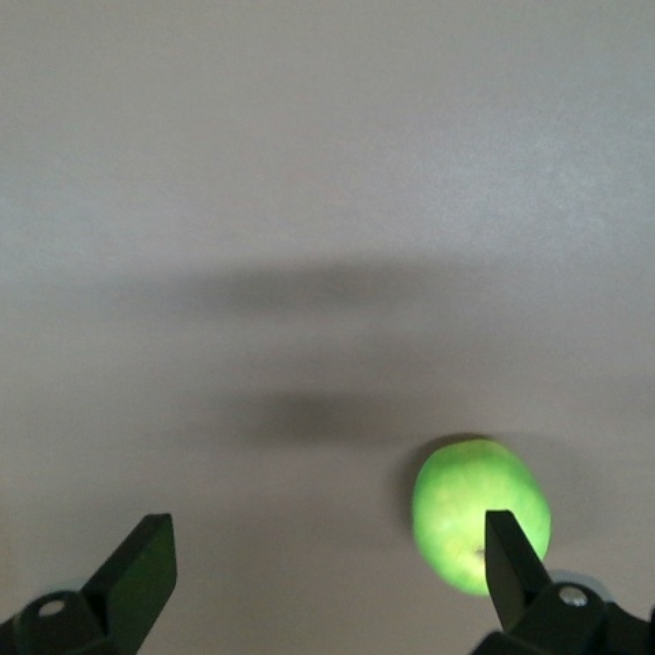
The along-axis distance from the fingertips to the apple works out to 117 mm.
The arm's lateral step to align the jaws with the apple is 70 mm right.
